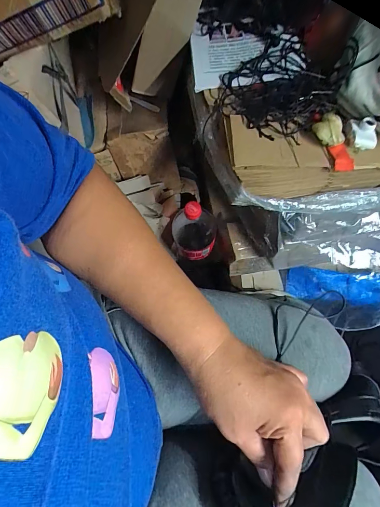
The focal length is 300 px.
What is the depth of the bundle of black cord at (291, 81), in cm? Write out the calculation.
Endpoints: (221, 77), (348, 77)
Physical span ~ 17.0 cm
Span in pixels = 348 - 221 = 127 px
Distance from the camera = focal length * physical span / span in pixels = 300 * 17.0 / 127 = 40.2 cm
